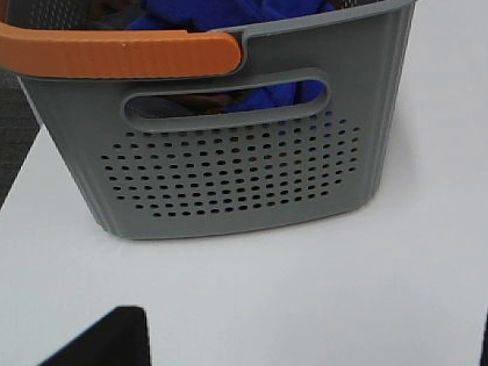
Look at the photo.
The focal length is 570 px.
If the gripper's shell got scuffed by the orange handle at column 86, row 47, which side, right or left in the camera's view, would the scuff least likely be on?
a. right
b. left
a
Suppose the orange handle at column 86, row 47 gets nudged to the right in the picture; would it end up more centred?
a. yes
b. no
a
